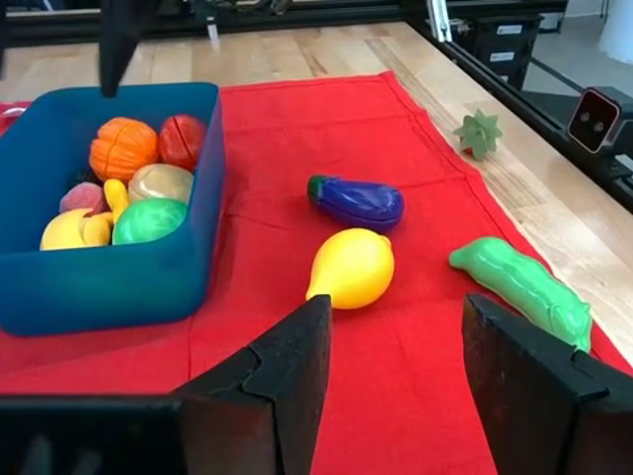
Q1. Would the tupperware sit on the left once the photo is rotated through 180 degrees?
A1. No

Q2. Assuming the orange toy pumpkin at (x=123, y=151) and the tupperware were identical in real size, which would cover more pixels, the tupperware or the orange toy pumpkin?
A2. The tupperware

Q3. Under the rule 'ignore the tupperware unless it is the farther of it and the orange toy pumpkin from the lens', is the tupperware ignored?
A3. Yes

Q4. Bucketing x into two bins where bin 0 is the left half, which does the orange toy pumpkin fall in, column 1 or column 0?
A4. Column 0

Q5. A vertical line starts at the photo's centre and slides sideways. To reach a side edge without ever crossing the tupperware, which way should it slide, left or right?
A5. Right

